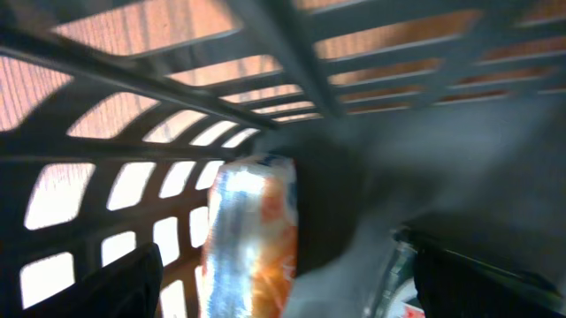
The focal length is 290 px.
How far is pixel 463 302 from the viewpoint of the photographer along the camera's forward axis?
6.4 centimetres

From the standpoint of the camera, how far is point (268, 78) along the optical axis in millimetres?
69

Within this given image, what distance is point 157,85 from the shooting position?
0.205 feet

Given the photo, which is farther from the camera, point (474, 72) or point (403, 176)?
point (403, 176)

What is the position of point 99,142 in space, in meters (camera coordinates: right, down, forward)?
(-0.048, -0.004, 0.074)

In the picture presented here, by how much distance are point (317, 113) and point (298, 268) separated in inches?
3.47

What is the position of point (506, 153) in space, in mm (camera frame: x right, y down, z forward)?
(100, -3, 129)

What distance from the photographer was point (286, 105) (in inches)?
3.92

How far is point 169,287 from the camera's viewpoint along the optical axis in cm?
12.1

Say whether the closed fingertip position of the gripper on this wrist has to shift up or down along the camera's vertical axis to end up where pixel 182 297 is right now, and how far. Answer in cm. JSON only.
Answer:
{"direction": "down", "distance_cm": 2.8}

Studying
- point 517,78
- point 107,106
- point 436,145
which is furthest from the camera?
point 436,145

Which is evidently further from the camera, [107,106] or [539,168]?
[539,168]

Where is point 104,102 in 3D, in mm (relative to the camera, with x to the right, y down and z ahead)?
(-41, -13, 64)

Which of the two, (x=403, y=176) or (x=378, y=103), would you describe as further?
(x=403, y=176)

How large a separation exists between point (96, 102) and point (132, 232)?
0.191 ft

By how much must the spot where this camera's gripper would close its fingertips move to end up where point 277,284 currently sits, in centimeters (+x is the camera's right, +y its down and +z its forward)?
(-0.2, 1.8, 2.3)

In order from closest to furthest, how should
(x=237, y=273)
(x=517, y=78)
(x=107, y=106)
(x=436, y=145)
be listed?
(x=107, y=106), (x=517, y=78), (x=237, y=273), (x=436, y=145)

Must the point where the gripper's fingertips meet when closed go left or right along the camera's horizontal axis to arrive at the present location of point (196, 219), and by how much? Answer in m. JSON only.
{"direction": "left", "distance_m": 0.042}

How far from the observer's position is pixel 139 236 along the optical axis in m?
0.107

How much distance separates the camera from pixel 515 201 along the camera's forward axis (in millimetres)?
130

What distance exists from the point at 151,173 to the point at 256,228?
4.3 centimetres

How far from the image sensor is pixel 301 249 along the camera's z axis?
15.7cm

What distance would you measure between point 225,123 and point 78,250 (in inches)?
2.45

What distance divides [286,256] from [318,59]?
0.275 feet

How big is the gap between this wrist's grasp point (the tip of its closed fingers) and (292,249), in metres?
0.026

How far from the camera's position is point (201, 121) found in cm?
9.8

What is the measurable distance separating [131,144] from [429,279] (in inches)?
3.73
